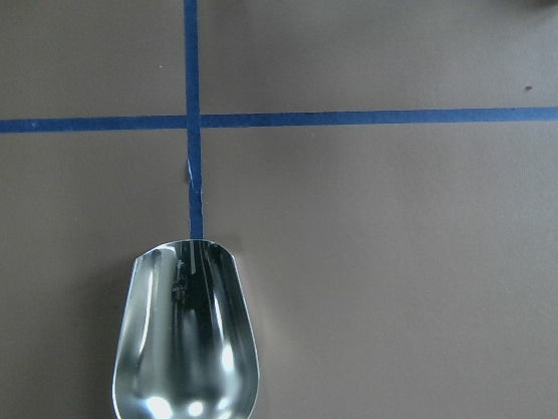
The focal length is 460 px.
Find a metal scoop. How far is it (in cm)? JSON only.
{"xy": [186, 371], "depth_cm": 32.7}
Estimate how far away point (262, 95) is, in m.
0.353
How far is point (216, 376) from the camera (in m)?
0.328
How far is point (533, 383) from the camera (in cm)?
36.2
